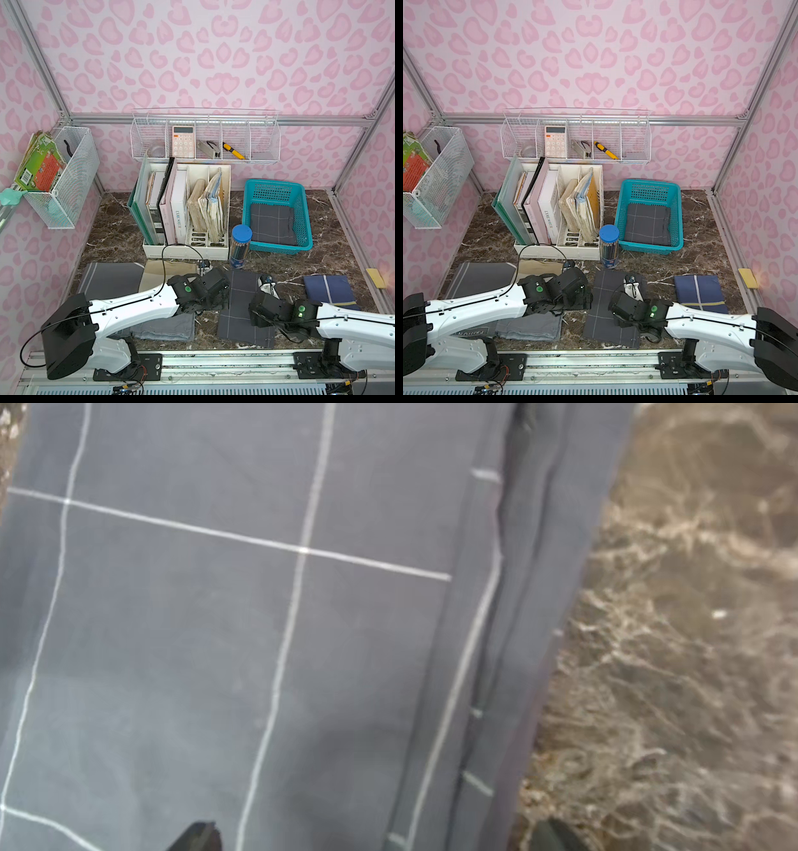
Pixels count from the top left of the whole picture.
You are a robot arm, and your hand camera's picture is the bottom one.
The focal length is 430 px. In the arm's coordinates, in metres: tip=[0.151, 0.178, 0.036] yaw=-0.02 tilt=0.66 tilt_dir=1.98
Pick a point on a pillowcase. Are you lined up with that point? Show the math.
Pillowcase: pixel (226, 485)
Going straight down, the gripper lands at: (388, 824)
Gap right in the picture ≈ -0.049 m
Gap up in the picture ≈ 0.086 m
Picture right, in the arm's axes = (cos(yaw), sin(yaw)) = (cos(-0.02), sin(-0.02)) = (1.000, -0.020)
Picture up, in the arm's axes = (-sin(yaw), cos(yaw)) = (0.020, 1.000)
Move = gap right · picture right + gap up · picture up = -0.049 · (1.000, -0.020) + 0.086 · (0.020, 1.000) = (-0.047, 0.087) m
Goal = tip + move = (0.151, 0.178) + (-0.047, 0.087) = (0.104, 0.265) m
Length of the move = √((-0.047)² + 0.087²) = 0.099 m
Lined up (within 0.02 m)? 0.099 ≥ 0.02, so no
